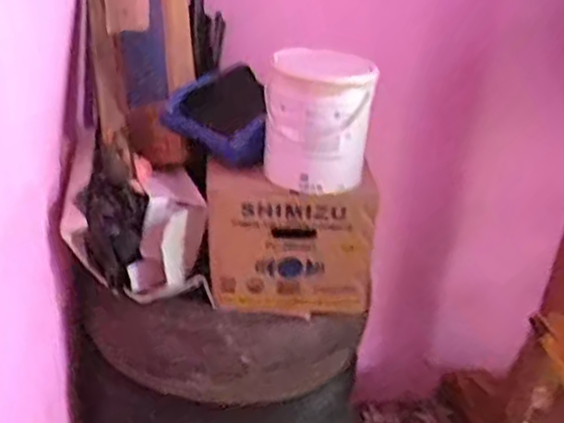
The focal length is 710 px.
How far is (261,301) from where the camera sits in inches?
51.86

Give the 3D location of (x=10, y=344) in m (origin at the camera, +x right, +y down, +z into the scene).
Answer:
(-0.420, 0.205, 1.089)

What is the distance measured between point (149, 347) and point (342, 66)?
2.078 ft

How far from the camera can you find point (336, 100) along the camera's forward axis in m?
1.188

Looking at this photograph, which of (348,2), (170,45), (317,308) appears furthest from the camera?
(348,2)

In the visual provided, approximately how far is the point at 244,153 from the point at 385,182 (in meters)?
1.032

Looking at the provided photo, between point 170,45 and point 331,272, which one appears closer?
point 331,272

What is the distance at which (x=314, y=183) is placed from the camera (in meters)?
1.248

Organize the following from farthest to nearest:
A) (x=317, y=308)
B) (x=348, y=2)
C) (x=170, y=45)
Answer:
(x=348, y=2)
(x=170, y=45)
(x=317, y=308)

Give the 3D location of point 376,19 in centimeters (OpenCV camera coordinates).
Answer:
(23.6, -48.0, 178.0)

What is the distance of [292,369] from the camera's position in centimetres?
132.7

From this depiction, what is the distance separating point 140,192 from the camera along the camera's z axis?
127.2 cm

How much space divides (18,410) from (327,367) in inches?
22.78

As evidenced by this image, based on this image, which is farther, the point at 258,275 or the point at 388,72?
the point at 388,72

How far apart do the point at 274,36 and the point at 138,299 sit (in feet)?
3.408

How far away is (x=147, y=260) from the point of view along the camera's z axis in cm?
125.2

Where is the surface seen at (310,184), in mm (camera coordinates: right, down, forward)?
(51, -48, 1254)

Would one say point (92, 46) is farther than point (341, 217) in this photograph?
Yes

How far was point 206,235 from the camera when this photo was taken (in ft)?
4.342

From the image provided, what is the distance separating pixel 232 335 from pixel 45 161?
17.41 inches

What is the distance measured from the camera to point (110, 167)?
130.7 cm

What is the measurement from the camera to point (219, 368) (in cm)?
124.0

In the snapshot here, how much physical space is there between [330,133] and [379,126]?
103.5 centimetres
